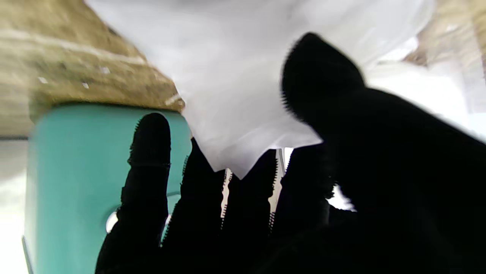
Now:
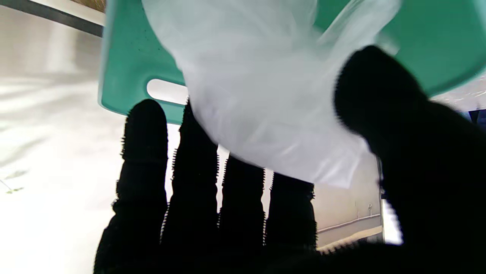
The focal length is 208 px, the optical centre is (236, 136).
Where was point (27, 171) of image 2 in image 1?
out of view
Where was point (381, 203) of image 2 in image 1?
hidden
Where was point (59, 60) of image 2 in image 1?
out of view
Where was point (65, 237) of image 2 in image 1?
out of view
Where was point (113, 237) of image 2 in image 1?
on the gripper
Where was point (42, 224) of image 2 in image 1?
out of view
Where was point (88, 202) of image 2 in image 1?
out of view
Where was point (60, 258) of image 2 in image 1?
out of view
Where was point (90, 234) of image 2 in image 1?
out of view
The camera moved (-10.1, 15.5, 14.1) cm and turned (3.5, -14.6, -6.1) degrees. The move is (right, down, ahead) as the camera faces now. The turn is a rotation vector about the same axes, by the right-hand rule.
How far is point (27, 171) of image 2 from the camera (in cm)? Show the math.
Match in image 1: out of view, so can't triangulate
Estimated depth: about 28.5 cm
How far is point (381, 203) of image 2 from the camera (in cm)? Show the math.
Match in image 1: hidden, so can't triangulate
Estimated depth: about 91.4 cm
